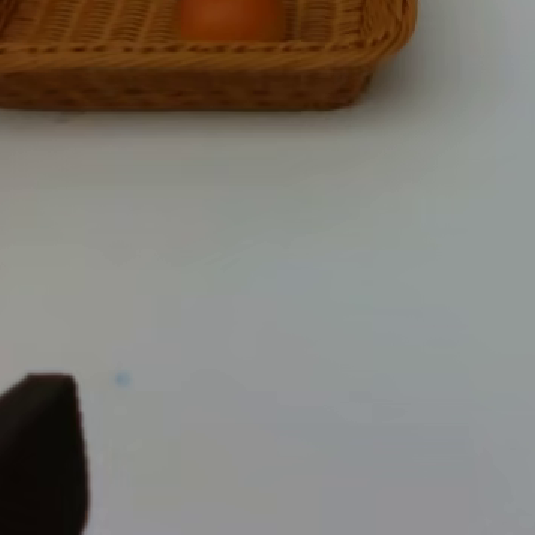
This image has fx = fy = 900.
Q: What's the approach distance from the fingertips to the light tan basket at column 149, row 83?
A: 40.1 centimetres
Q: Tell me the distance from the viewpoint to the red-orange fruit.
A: 53.1 centimetres
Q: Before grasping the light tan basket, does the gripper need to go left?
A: yes
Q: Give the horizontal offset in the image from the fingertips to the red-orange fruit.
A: 8.5 centimetres to the left
